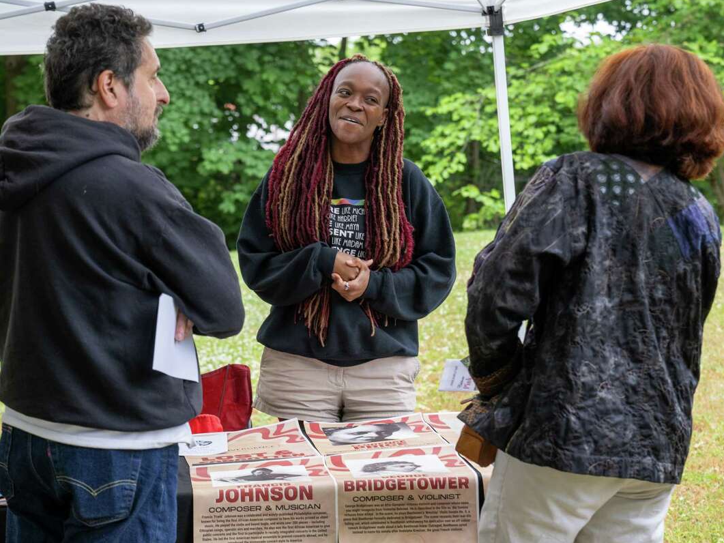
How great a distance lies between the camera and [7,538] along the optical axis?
178 cm

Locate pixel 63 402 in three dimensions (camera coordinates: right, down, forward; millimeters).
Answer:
(-530, 233, 1534)

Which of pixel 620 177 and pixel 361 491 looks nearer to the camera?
pixel 620 177

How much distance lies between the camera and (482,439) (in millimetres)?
1782

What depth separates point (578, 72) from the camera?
383 inches

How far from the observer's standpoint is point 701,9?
32.5ft

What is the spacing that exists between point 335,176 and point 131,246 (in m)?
1.10

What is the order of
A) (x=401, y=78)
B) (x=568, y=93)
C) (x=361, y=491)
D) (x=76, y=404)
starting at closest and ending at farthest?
(x=76, y=404) → (x=361, y=491) → (x=568, y=93) → (x=401, y=78)

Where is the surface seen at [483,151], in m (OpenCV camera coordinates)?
(1.78, -1.77, 12.83)

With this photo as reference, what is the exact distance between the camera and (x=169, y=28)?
3444mm

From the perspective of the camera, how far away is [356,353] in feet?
8.02

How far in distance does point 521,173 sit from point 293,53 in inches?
156

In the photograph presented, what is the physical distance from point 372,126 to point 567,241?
1.08 metres

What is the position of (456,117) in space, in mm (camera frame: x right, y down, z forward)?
(1091, -1770, 10032)

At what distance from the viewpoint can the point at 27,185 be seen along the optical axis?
1.51 m

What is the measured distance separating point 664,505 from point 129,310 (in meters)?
1.10

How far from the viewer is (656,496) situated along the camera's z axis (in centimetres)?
169

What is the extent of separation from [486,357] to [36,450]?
0.85 m

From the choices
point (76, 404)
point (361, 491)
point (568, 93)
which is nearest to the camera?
point (76, 404)

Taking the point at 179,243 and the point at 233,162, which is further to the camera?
the point at 233,162

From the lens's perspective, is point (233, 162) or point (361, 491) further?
point (233, 162)

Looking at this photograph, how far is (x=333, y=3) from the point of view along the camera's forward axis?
3355 mm

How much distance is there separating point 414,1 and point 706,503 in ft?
8.22
